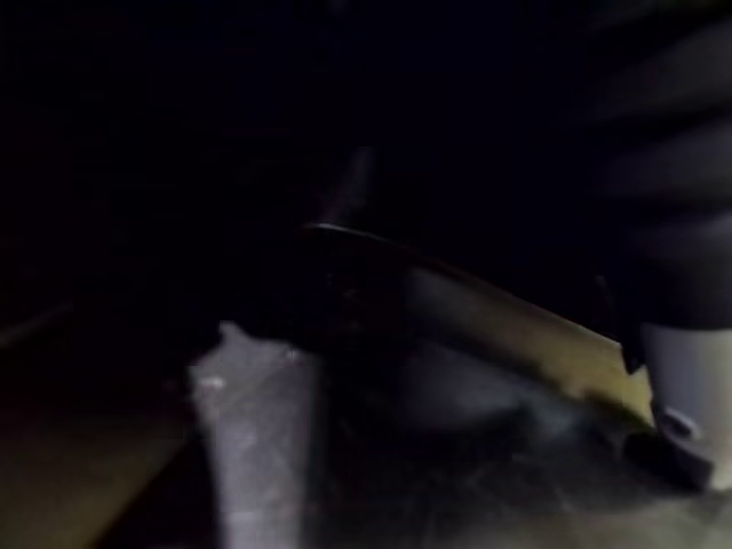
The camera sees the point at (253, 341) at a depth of 98 mm.
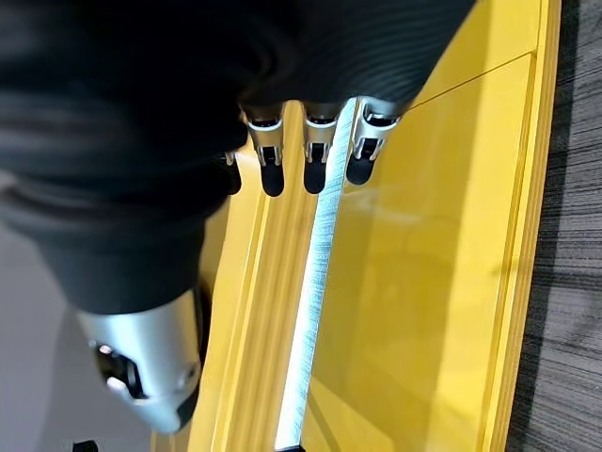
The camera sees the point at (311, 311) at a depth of 819 mm.
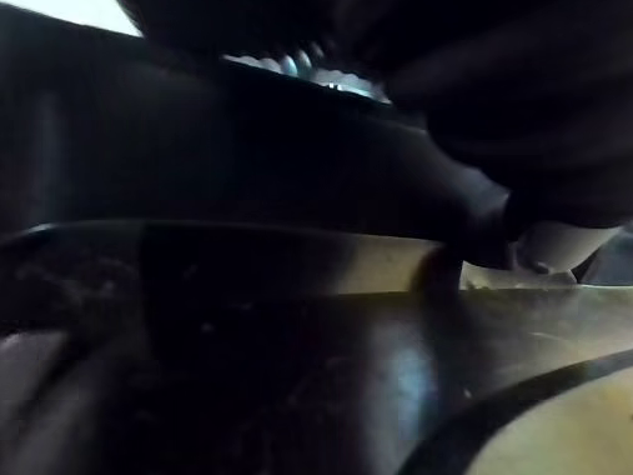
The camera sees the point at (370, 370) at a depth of 89 mm.
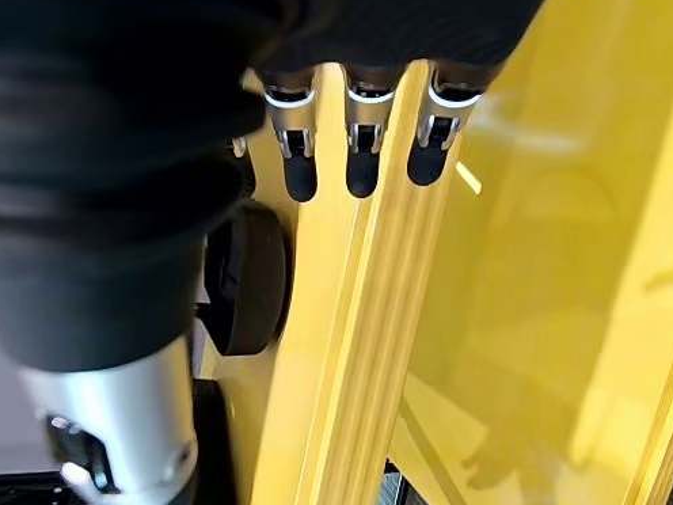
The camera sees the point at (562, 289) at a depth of 527 mm.
